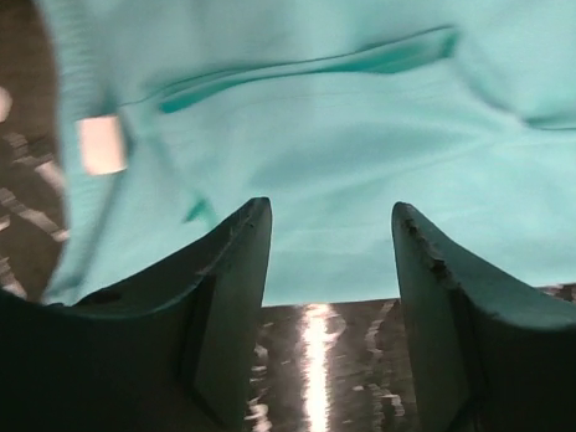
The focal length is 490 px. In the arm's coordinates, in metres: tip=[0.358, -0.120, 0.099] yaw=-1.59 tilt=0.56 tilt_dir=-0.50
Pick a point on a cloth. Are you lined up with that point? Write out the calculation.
Cloth: at (301, 73)
Where the gripper would land: (280, 122)
Error right in the picture: about 0.010 m
Error up in the picture: about 0.023 m
Picture right, in the arm's axes = (cos(yaw), sin(yaw)) = (cos(-1.59), sin(-1.59)) = (-0.019, -1.000)
Picture up, in the arm's axes = (-sin(yaw), cos(yaw)) = (1.000, -0.019)
Move = error right * picture right + error up * picture up = 0.010 * (-0.019, -1.000) + 0.023 * (1.000, -0.019) = (0.023, -0.010) m
Goal = tip + move = (0.358, -0.120) + (0.023, -0.010) = (0.381, -0.130) m
Length of the move = sqrt(0.023^2 + (-0.010)^2) = 0.025 m
Lined up (within 0.02 m)? 0.025 >= 0.02, so no
